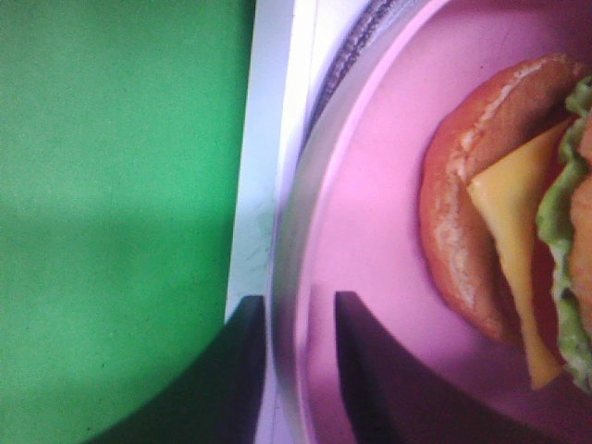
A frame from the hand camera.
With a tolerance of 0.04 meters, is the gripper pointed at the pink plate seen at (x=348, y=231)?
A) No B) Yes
B) Yes
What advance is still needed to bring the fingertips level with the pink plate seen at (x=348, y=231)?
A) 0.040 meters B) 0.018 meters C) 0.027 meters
A) 0.040 meters
